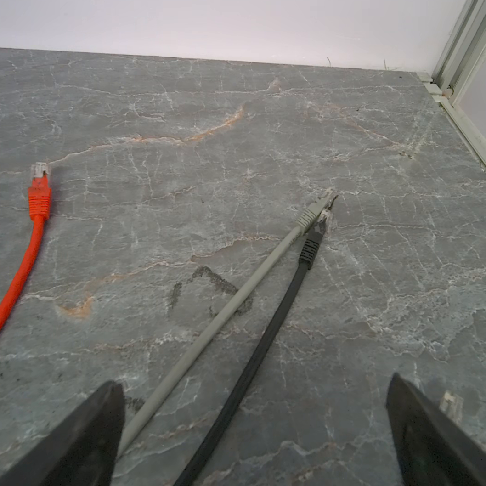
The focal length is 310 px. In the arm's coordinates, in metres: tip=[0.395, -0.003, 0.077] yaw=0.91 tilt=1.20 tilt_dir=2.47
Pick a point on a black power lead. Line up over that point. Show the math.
Black power lead: at (194, 467)
Going straight down, the gripper lands at: (248, 438)
Offset right in the image ≈ -0.023 m
Offset up in the image ≈ -0.010 m
Image right, in the arm's axes = (cos(yaw), sin(yaw)) = (cos(0.91), sin(0.91)) = (0.614, 0.790)
Image up, in the arm's axes = (-sin(yaw), cos(yaw)) = (-0.790, 0.614)
Move = offset right * image right + offset up * image up = -0.023 * (0.614, 0.790) + (-0.010) * (-0.790, 0.614) = (-0.006, -0.024) m
New position = tip + move = (0.395, -0.003) + (-0.006, -0.024) = (0.389, -0.027) m
Length of the move = sqrt((-0.006)^2 + (-0.024)^2) = 0.025 m
Lined up to begin with (within 0.02 m)? 0.025 >= 0.02, so no
